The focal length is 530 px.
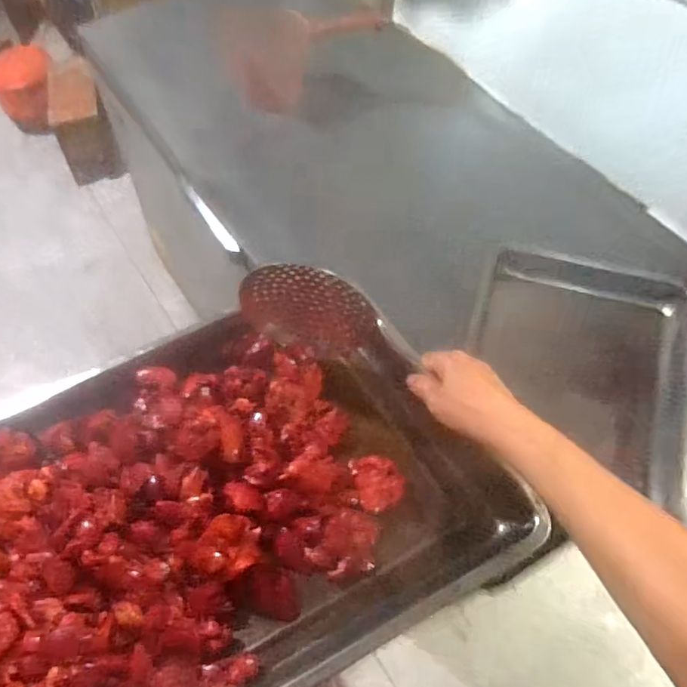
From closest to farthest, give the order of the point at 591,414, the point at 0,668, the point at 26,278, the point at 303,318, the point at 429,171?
the point at 0,668
the point at 303,318
the point at 591,414
the point at 429,171
the point at 26,278

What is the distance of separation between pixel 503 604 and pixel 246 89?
4.511 feet

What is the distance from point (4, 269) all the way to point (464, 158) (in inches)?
66.71

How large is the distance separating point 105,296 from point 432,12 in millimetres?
1419

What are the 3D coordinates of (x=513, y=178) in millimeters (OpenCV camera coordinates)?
(320, -312, 1143)

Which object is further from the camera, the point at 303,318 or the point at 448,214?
the point at 448,214

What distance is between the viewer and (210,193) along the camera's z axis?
104.0cm

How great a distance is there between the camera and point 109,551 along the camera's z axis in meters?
0.442

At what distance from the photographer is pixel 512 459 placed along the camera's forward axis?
433 mm

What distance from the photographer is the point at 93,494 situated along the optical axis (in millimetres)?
484

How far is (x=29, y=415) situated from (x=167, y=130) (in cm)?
76.0

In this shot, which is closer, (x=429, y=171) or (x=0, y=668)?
(x=0, y=668)

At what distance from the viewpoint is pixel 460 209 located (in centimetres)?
119.5

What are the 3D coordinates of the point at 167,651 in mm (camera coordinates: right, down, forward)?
(-161, 283, 431)

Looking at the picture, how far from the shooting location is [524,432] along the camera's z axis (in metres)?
0.440

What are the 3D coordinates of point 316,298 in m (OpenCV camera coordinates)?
(-0.035, -0.046, 0.595)

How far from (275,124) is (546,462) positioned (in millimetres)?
923

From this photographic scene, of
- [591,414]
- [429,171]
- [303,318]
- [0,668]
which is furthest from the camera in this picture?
[429,171]

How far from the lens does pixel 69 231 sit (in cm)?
207.5

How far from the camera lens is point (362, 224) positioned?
121.8 cm

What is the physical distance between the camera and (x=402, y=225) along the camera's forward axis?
4.004 ft

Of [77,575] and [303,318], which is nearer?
[77,575]

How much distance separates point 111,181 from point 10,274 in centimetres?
58.1
